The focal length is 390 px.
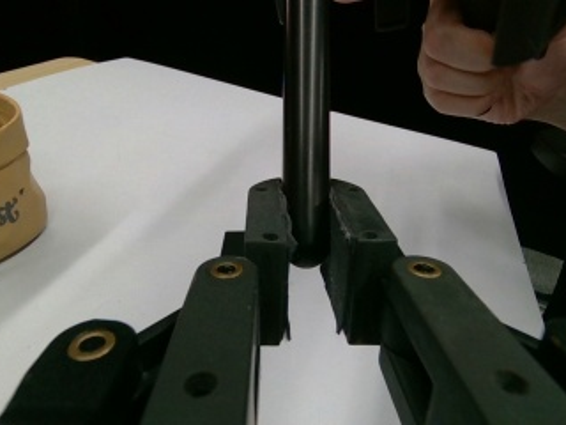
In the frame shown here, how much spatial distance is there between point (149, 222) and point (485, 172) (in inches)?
14.02

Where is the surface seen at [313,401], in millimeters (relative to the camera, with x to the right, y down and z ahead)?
(15, 89, 181)

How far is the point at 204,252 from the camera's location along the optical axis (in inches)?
9.77

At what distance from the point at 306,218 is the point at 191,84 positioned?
1.469 ft

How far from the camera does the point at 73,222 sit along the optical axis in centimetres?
25.0

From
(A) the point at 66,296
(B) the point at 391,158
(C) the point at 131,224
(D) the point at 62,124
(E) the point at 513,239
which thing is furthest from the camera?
(B) the point at 391,158

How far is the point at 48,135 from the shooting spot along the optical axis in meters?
0.33

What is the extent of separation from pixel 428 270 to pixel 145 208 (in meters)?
0.24

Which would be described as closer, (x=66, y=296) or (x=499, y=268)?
(x=66, y=296)

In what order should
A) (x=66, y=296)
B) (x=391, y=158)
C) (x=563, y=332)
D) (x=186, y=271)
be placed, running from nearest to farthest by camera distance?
(x=563, y=332) → (x=66, y=296) → (x=186, y=271) → (x=391, y=158)

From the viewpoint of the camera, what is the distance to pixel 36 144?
12.53 inches

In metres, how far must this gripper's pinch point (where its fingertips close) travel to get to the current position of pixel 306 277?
0.14

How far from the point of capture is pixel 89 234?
24.4 cm

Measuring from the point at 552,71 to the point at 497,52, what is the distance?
12.1 cm

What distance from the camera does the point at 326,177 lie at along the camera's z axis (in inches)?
3.55

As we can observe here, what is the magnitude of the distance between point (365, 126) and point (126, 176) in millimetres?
289

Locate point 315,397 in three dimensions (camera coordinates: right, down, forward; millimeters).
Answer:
(16, 88, 183)

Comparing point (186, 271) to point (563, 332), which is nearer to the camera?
point (563, 332)

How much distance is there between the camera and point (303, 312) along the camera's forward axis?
0.730 ft

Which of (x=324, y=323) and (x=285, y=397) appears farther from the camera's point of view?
(x=324, y=323)

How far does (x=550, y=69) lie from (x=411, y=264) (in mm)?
191

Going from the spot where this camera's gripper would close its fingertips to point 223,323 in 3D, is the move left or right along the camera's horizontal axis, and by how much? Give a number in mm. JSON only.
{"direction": "left", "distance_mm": 17}

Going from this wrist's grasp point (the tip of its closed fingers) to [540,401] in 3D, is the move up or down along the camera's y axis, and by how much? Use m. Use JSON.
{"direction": "down", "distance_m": 0.020}

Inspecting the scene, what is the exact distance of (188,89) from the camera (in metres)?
0.47

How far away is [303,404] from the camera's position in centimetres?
17.8

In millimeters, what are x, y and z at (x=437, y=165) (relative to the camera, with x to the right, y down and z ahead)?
(168, -51, 417)

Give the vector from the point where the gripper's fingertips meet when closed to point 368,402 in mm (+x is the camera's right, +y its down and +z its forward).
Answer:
(33, 90, 73)
